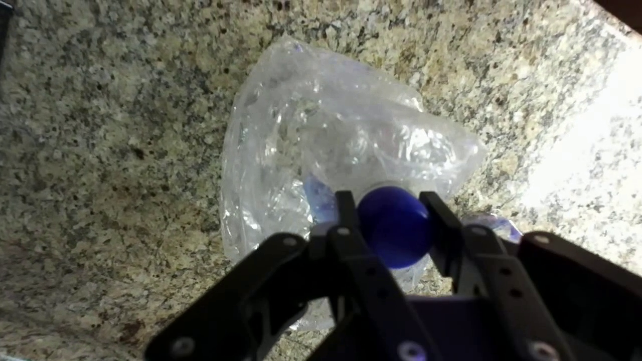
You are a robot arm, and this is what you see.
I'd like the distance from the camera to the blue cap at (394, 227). 0.147 m
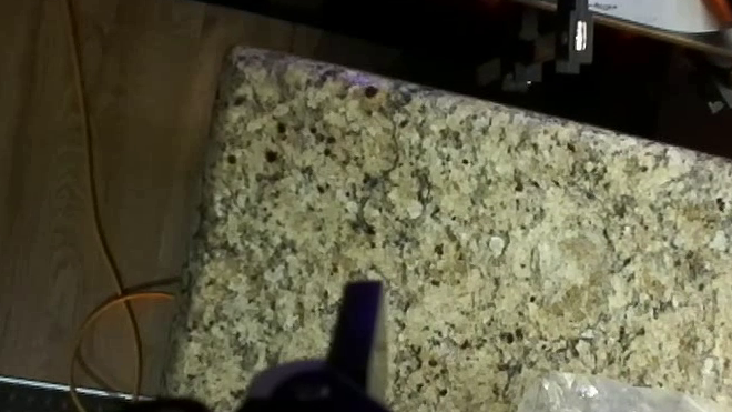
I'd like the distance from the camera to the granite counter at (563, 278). 0.498 m
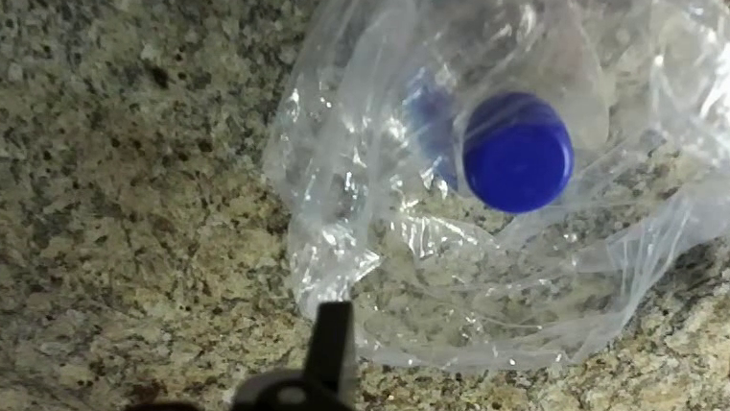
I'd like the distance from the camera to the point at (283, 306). 0.438 m
